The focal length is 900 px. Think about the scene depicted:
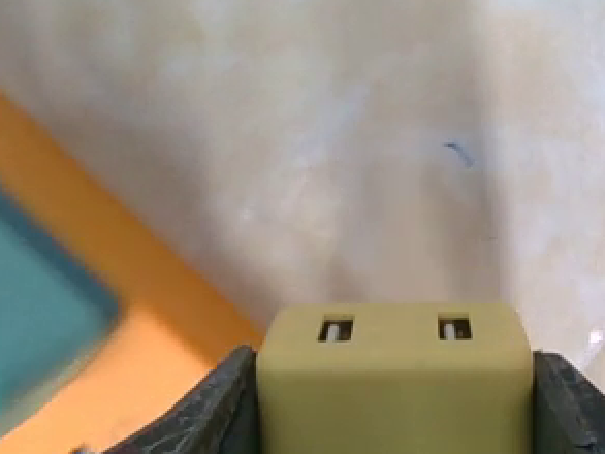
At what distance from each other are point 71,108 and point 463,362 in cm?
11.3

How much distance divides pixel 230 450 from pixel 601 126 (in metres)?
0.108

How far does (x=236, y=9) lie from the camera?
18.8cm

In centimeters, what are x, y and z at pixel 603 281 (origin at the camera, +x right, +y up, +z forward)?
(6.4, -1.2, 18.3)

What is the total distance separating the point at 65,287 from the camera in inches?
6.07

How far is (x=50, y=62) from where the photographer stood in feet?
0.649

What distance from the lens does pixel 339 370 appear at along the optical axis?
0.125 meters

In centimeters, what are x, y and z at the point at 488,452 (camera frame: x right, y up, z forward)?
(2.6, -3.2, 12.4)

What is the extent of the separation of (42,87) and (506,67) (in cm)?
9.8

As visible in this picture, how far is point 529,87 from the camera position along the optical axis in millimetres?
179

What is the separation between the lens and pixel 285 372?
4.96 inches

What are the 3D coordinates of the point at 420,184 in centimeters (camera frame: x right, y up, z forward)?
(2.5, 0.9, 18.7)

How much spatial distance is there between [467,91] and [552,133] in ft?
0.064

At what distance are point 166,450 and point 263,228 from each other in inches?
3.87

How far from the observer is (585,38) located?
0.175 meters

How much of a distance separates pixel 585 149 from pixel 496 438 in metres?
0.079

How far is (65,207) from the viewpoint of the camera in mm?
179

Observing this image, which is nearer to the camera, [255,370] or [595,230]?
[255,370]

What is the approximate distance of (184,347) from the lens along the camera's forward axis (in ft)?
0.559

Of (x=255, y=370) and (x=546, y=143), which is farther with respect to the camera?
(x=546, y=143)
